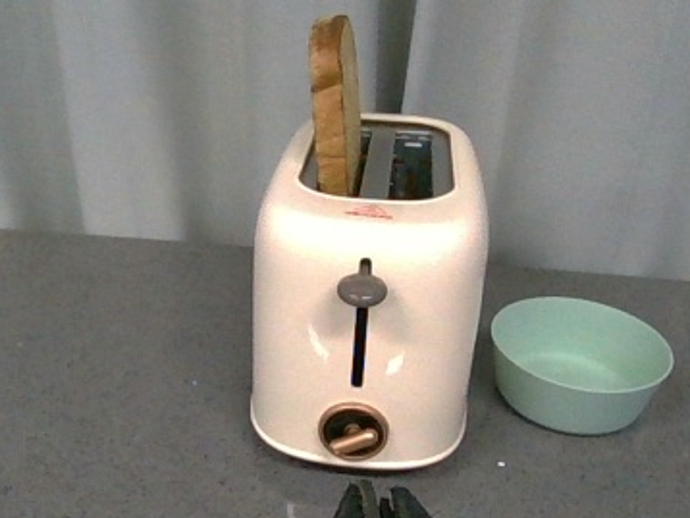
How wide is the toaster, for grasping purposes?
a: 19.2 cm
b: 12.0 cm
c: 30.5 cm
b
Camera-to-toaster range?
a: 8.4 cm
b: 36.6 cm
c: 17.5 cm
b
